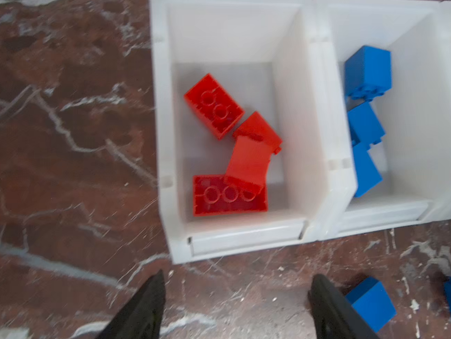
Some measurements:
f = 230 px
Horizontally, the red lego at pixel (212, 104) is offset from the gripper to the left.
In its own frame, the gripper should go toward the blue brick at pixel (368, 64) by 13 cm right and 6 cm up.
Counting only the direction the gripper points, the red lego at pixel (212, 104) is ahead of the jaw tips by 14 cm.
Depth-wise, along the approach, the blue brick at pixel (368, 64) lies in front of the fingers by 18 cm.
Aiming the end effector at the red lego at pixel (212, 104) requires, in the camera image, a move up.
